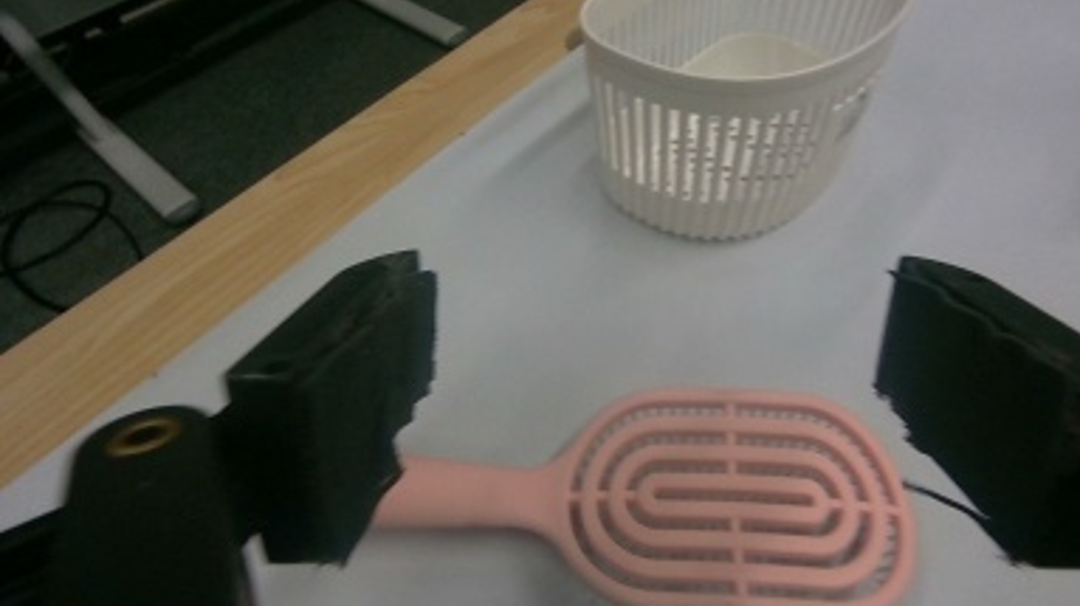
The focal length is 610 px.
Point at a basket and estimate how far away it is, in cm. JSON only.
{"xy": [740, 32], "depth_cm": 35.9}
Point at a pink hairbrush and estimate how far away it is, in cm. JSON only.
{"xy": [720, 497], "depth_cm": 20.2}
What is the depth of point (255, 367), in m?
0.065
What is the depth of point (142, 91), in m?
1.531
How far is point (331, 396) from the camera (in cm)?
6.8
